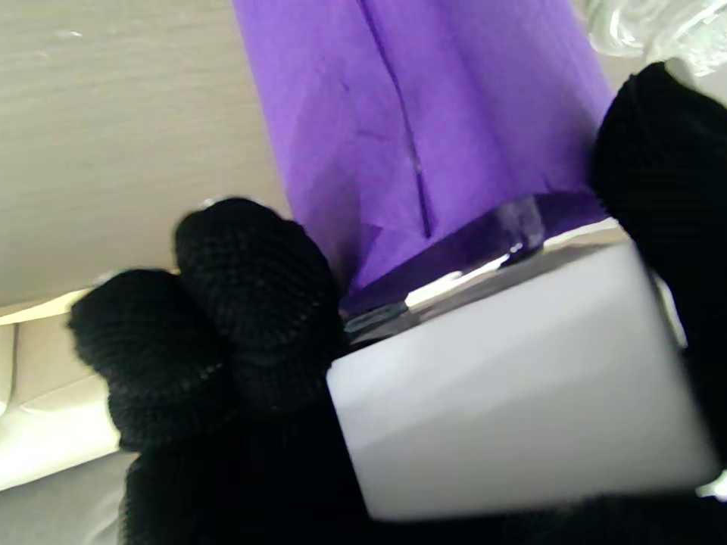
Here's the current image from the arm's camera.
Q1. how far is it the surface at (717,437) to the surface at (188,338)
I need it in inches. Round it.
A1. 3

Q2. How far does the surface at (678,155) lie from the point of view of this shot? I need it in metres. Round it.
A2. 0.06

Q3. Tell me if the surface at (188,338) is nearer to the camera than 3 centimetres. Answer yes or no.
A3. No.

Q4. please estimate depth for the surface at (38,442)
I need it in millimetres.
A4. 342

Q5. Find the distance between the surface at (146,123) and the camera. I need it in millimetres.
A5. 200

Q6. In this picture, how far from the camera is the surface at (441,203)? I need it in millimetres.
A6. 74

